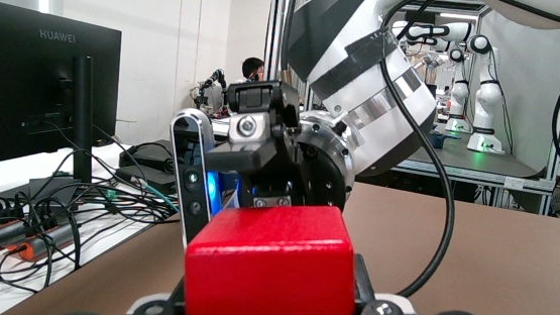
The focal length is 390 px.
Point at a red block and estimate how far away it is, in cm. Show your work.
Position in the image: (269, 271)
Endpoints: (185, 285), (353, 285)
Size in the image = 353 - 185 = 168 px
True size: about 4.9 cm
Distance = focal length * true size / size in the image = 390 * 4.9 / 168 = 11.4 cm
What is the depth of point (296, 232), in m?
0.126
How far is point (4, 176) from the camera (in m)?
0.984
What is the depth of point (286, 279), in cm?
11.1
